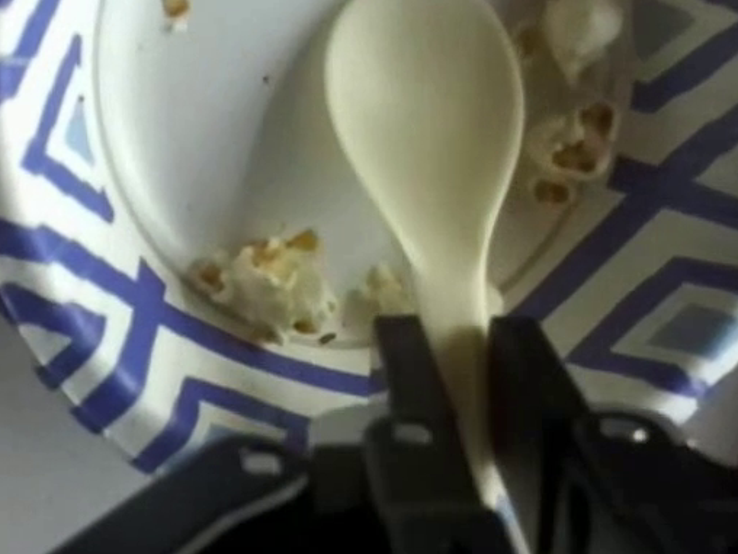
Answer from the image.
Operator: please estimate depth for the spot at column 350, row 281
Answer in centimeters. Round it. Answer in JSON.
Robot: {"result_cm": 20}
Operator: how far away is the patterned bowl at column 16, row 127 from the camera in this shot
Answer in centimeters. Round it. Answer in JSON.
Robot: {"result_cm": 14}
Operator: depth of the spoon at column 432, row 89
Answer in centimeters. Round it. Answer in JSON.
Robot: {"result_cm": 18}
Operator: how far behind the spot at column 166, row 496, depth-wise, is the spot at column 23, row 181 in centimeters? Round it. Answer in JSON.
Robot: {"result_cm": 3}
Operator: Which is farther from the spot the photo was taken from, the spot at column 612, row 191 or the spot at column 32, row 214? Answer in JSON.
Robot: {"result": "spot at column 612, row 191"}
